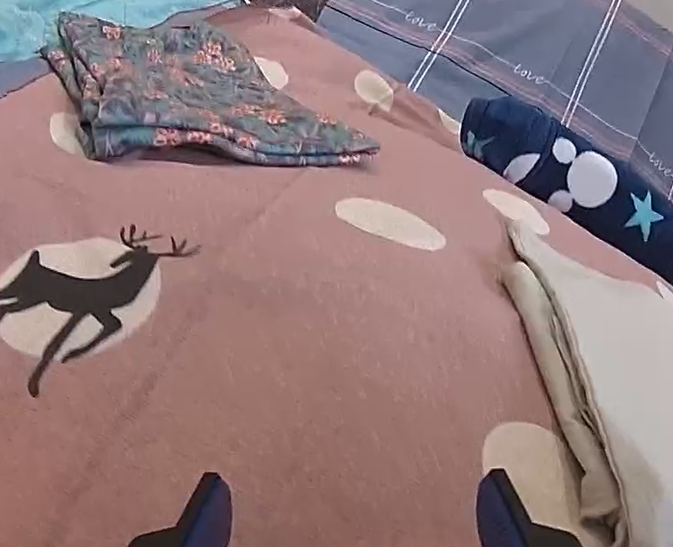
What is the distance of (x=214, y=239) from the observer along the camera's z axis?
249 millimetres

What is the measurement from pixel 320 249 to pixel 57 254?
126mm

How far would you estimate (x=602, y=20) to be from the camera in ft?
3.547

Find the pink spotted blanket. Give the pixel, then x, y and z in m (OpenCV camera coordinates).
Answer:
(276, 336), at (-0.023, 0.023, 0.206)

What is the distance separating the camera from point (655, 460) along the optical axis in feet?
0.674

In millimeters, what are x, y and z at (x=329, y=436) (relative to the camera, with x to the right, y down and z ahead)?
(-2, 53, 175)

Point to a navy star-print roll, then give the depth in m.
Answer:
(587,202), 0.578 m

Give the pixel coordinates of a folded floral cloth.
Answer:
(196, 104)

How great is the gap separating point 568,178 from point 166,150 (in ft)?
1.453

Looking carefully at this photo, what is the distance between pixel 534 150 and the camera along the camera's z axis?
574mm

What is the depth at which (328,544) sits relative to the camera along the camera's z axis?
0.459ft

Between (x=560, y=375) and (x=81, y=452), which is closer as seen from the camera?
(x=81, y=452)

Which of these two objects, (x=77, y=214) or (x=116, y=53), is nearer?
(x=77, y=214)

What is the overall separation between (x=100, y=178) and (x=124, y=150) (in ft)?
0.143

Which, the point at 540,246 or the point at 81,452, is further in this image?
the point at 540,246

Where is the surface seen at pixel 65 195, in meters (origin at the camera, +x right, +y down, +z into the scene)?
(-0.131, -0.041, 0.244)

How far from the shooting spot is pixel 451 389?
22.1 centimetres

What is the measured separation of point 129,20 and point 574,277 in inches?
19.76

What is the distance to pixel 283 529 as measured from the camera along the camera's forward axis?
139 millimetres

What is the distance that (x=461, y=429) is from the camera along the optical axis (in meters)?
0.202

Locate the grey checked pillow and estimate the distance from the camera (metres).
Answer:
(587, 42), 1.076 metres
